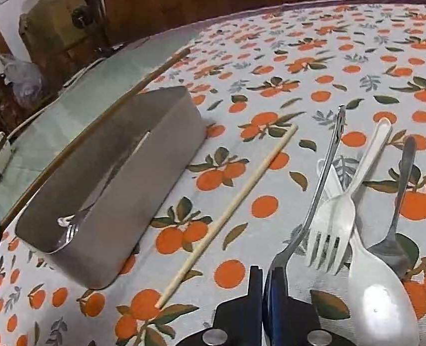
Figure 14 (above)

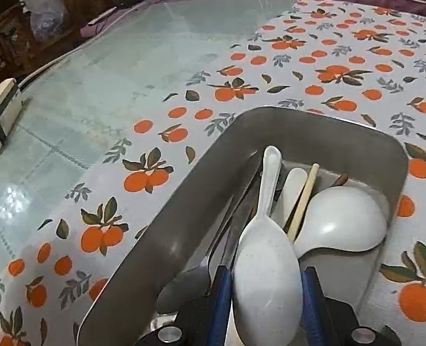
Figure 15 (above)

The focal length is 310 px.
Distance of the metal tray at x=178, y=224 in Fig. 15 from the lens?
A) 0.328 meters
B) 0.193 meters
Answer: B
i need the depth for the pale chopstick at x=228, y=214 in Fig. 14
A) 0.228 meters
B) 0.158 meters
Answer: A
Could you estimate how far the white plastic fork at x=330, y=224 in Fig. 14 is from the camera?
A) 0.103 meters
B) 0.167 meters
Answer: B
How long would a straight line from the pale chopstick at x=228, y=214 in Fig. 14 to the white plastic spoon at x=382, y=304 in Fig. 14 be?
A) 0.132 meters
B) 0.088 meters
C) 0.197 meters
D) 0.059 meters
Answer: A
